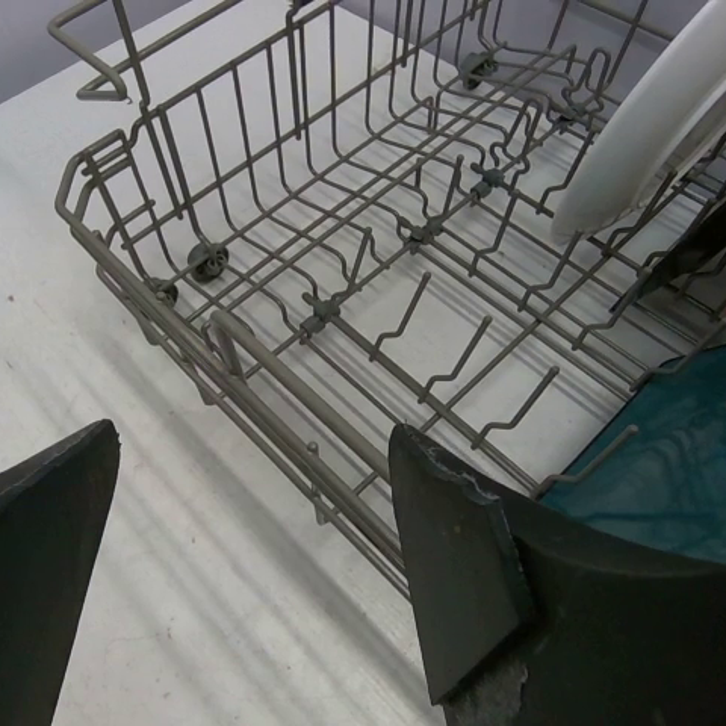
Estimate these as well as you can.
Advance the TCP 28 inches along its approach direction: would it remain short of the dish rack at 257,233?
no
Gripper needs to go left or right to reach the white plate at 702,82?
right
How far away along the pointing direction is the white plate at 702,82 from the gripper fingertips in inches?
8.4 inches
